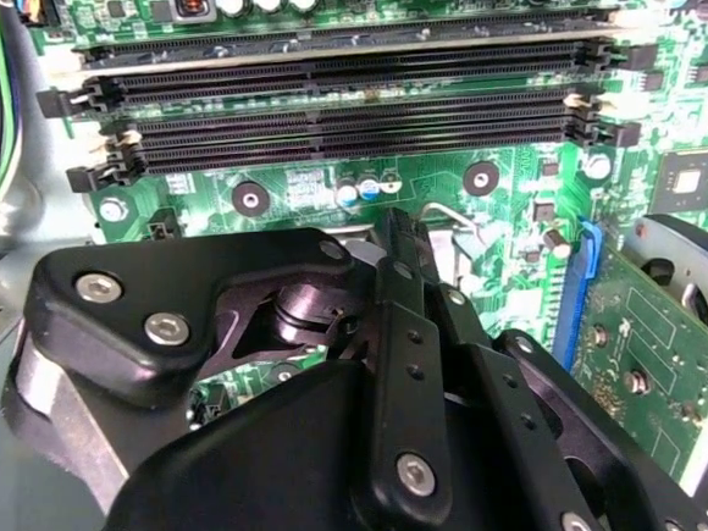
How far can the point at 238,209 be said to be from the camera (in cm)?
15.8

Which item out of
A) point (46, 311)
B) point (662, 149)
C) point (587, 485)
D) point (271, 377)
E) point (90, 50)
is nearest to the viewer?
point (46, 311)

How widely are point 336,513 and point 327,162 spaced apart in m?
0.112

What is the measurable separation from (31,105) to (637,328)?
0.192 m

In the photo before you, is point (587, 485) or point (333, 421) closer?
point (333, 421)

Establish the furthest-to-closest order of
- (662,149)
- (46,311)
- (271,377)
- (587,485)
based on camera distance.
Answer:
(271,377) → (662,149) → (587,485) → (46,311)

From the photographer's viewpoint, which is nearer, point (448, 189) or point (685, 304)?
point (685, 304)

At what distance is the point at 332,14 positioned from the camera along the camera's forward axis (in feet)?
0.429

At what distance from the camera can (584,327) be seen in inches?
6.79

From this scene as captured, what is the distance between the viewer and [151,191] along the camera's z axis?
15.4 cm

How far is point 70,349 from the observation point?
67 mm

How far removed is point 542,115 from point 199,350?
0.400 feet

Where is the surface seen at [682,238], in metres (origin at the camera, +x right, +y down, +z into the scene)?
(0.087, -0.007, 0.125)

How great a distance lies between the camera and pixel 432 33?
0.115 meters

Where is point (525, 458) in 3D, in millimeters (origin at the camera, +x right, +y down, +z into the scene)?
(27, 30, 74)

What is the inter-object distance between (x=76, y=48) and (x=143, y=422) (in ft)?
0.373

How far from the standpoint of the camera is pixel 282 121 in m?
0.140

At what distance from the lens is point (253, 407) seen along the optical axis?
7.1 centimetres

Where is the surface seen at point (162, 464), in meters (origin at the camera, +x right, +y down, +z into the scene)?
(-0.022, 0.023, 0.057)

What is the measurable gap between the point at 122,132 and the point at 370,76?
0.234ft

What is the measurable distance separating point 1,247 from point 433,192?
0.486 ft

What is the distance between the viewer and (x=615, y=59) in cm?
12.8
